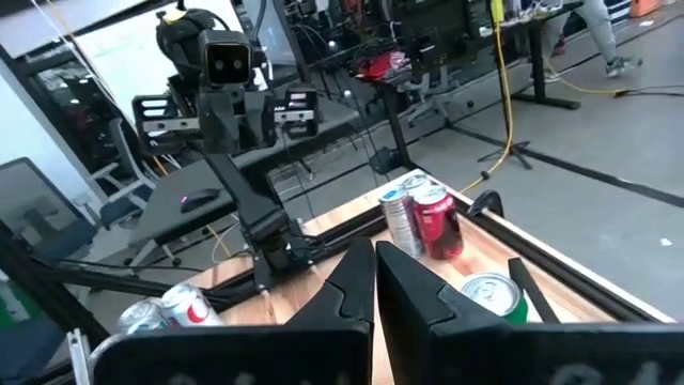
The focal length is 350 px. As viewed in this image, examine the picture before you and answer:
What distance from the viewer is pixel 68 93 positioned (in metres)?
2.982

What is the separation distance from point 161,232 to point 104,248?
85.74 inches

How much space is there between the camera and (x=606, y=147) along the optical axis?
2262 mm

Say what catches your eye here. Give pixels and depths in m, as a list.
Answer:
- red can (419, 220): 0.578 m

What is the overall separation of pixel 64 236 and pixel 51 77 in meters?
1.387

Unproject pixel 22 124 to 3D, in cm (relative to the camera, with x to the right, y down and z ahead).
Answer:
(-264.2, -55.3, 278.0)

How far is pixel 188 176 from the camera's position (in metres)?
1.380

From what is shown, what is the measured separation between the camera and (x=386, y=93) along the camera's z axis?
2.693m

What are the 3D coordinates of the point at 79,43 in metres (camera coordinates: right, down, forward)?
(-2.106, -1.170, 2.680)

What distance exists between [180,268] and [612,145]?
320.4 cm

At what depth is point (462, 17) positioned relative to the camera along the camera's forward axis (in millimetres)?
2281

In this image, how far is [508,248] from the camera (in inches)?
22.77

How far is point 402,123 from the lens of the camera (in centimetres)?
370.8

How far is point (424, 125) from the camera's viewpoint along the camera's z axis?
363.2cm

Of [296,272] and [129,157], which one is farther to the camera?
[129,157]

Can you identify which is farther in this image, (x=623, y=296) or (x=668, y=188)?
(x=668, y=188)

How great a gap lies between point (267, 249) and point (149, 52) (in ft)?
9.668

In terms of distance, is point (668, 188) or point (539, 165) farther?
point (539, 165)
